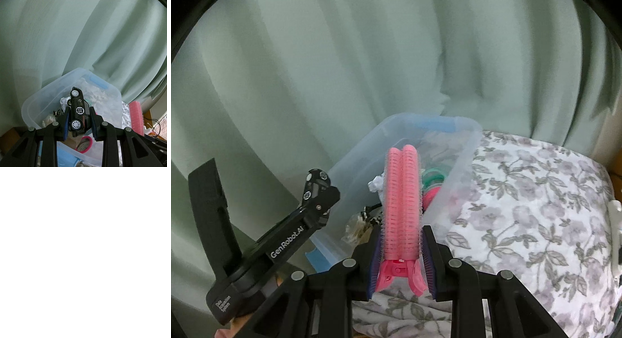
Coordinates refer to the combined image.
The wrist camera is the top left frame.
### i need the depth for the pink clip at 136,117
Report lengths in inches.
That's 4.3 inches.

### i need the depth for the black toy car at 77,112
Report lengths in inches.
That's 3.7 inches.

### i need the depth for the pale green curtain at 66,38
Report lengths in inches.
That's 9.0 inches.

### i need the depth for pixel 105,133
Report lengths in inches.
That's 2.6 inches.

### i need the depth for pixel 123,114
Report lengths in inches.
That's 18.3 inches.

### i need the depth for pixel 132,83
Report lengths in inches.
That's 18.8 inches.

